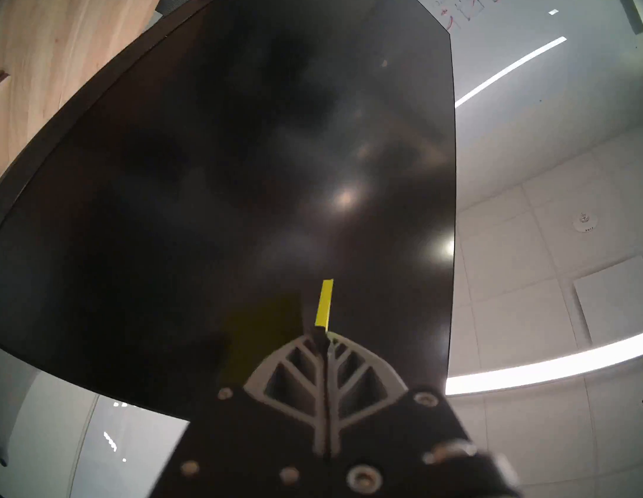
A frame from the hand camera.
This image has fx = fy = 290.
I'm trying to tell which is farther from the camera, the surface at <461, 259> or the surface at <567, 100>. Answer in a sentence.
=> Between the surface at <461, 259> and the surface at <567, 100>, the more distant from the lens is the surface at <461, 259>.
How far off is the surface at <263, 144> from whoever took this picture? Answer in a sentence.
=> The depth at the surface at <263, 144> is 21 centimeters.
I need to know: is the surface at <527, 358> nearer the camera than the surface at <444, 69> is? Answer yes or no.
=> no
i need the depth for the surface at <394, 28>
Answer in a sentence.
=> The surface at <394, 28> sits 42 centimeters from the camera.
